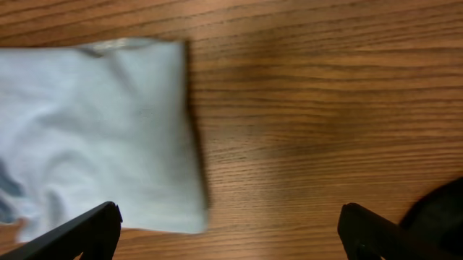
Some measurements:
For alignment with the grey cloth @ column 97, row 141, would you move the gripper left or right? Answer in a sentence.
The answer is left.
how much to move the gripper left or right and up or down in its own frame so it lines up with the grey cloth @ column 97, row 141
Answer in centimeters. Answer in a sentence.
The gripper should go 11.8 cm left and 2.5 cm down.
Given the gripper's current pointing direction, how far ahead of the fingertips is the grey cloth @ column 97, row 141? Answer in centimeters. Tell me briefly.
11.1 cm from the fingertips.
